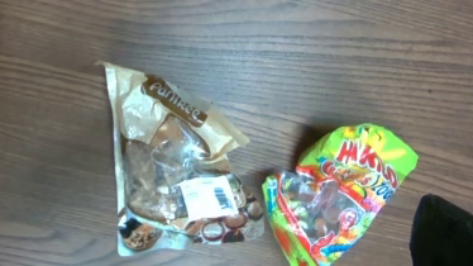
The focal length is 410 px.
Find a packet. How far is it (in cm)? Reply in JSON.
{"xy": [324, 199], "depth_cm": 40.1}
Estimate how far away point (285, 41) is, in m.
0.441
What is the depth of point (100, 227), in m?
0.420
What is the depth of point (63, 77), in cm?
41.9
